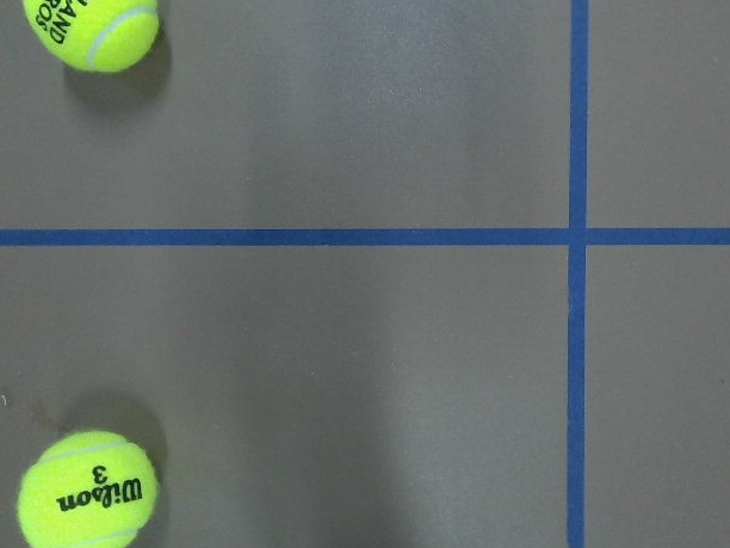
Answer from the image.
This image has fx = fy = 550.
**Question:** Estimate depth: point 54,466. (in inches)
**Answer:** Around 11.4 in

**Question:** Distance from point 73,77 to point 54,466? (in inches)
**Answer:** Around 9.1 in

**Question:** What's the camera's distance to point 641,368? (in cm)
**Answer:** Around 32.5 cm

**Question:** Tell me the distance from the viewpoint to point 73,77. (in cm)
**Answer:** Around 34.2 cm

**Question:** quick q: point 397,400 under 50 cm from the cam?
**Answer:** Yes

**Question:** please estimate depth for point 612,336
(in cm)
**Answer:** Around 32.5 cm

